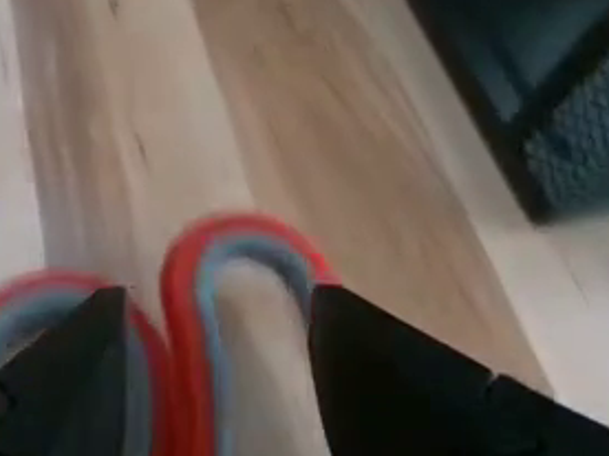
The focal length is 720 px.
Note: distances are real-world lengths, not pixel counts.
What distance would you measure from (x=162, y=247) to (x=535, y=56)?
10.5 cm

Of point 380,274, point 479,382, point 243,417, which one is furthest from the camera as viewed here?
point 380,274

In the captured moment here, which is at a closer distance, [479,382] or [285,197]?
[479,382]

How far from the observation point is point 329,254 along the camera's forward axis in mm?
147

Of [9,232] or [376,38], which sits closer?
[9,232]

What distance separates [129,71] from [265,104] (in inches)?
1.27

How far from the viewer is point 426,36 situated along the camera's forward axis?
0.608ft

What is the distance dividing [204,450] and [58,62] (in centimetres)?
9.2

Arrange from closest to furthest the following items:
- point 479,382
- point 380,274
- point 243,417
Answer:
point 479,382, point 243,417, point 380,274

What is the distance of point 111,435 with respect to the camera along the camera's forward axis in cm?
8.5

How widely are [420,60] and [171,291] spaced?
8.8 cm

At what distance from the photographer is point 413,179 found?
0.161 metres

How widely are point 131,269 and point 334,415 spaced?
0.183ft

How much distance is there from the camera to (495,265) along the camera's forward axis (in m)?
0.154

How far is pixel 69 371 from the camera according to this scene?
72 mm

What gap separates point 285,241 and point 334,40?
60 mm

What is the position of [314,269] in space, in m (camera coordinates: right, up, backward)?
(0.001, -0.008, -0.141)

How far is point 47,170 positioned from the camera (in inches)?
5.56

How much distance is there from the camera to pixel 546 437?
67 millimetres

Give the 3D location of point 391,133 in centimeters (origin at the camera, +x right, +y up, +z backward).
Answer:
(1.9, 2.1, -16.6)

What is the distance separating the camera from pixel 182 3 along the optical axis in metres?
0.172

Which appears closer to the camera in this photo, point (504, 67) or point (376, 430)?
point (376, 430)

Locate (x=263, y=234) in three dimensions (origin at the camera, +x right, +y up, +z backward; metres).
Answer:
(-0.008, -0.001, -0.142)
